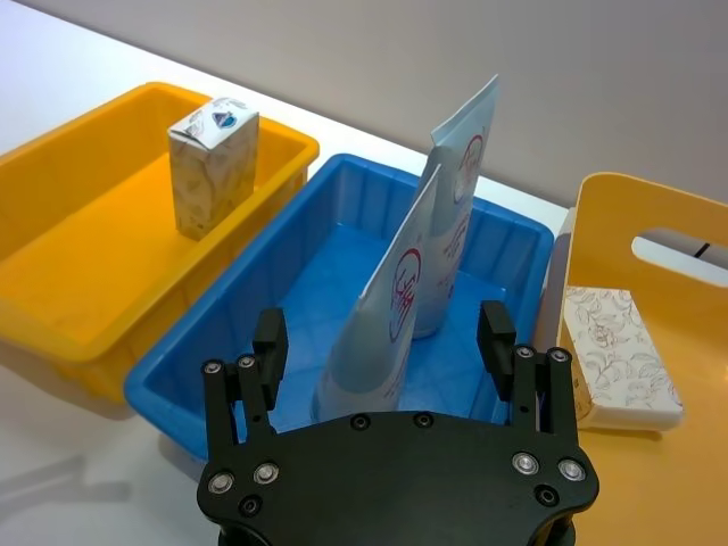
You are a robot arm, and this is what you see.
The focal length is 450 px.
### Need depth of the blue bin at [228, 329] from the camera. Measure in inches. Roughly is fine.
10 in.

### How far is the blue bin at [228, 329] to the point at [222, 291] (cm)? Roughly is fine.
My estimate is 3 cm.

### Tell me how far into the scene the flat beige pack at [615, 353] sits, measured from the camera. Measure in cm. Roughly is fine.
About 30 cm.

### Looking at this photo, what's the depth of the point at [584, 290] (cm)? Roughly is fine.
Maybe 33 cm.

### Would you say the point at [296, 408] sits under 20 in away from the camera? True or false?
true

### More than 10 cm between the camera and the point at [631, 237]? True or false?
true

